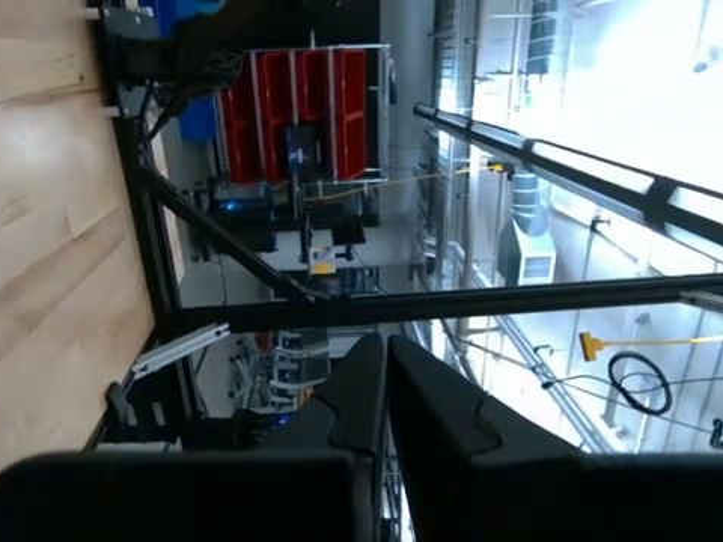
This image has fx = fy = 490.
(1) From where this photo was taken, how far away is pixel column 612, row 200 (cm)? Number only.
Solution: 227.4
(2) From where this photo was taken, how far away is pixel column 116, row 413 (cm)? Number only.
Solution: 55.9
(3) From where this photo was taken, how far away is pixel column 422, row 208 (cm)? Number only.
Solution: 483.3
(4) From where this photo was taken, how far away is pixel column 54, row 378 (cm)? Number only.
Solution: 44.3
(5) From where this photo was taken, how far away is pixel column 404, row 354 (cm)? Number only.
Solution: 9.4
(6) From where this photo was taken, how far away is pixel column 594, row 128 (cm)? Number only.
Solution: 313.1
